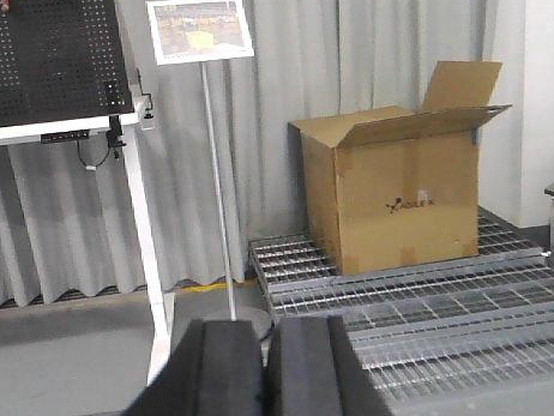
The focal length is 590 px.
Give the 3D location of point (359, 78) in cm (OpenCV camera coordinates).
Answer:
(34.4, -54.3, 249.2)

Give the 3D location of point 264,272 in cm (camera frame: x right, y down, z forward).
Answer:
(-4.5, 23.3, 211.9)

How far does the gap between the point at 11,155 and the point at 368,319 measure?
1.444m

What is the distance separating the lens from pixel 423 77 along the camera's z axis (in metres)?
2.420

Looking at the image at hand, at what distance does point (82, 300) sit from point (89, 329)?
24.8 centimetres

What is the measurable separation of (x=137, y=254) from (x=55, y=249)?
32.6 cm

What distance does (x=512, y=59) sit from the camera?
243.0 centimetres

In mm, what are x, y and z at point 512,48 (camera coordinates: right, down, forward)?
(945, -641, 2417)

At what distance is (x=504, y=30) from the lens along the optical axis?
2.400m

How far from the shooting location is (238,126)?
2400 mm

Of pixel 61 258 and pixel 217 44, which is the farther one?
pixel 61 258

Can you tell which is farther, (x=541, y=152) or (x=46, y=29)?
(x=541, y=152)

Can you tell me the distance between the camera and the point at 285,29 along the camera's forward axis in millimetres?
2376

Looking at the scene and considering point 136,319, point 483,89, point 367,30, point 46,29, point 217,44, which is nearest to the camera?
point 46,29

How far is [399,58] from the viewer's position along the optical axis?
249.0cm

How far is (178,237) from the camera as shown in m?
2.478

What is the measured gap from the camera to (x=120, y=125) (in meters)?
1.599

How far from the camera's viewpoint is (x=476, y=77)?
80.06 inches

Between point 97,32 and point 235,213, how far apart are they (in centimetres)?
104.7

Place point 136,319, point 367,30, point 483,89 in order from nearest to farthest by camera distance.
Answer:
point 483,89
point 136,319
point 367,30

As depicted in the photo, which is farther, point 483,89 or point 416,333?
point 483,89

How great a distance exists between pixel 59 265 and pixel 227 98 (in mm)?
971

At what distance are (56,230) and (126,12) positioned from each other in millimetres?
904
